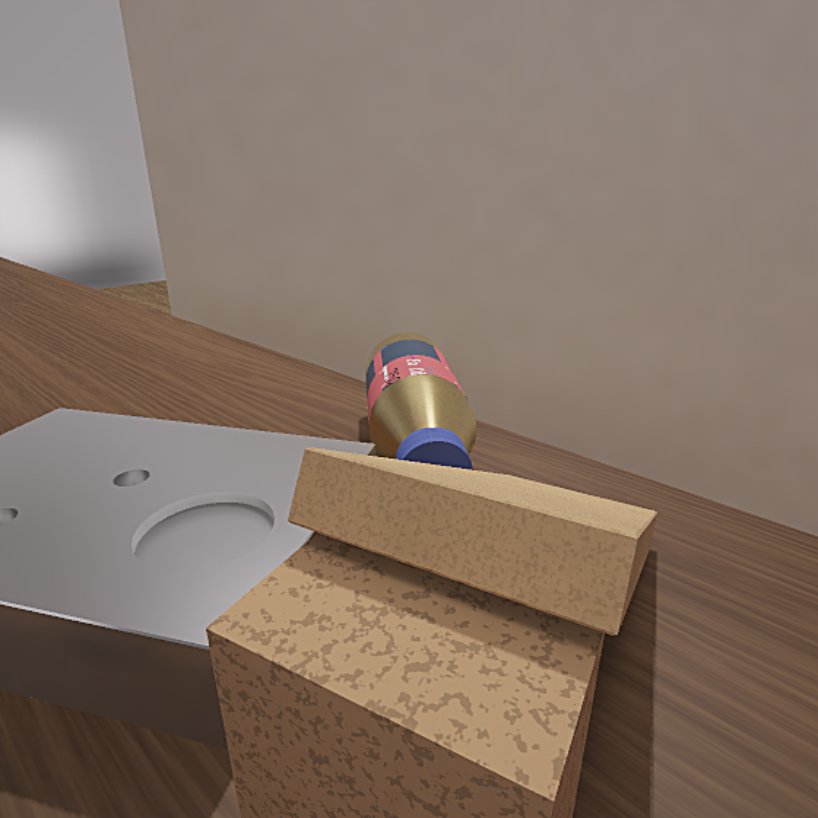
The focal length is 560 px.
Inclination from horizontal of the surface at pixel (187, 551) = 0°
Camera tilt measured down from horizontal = 23°
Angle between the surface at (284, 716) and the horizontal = 90°
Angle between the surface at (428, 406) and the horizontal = 25°
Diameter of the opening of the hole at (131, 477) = 1.2 cm
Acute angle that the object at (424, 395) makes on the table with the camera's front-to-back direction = 6°
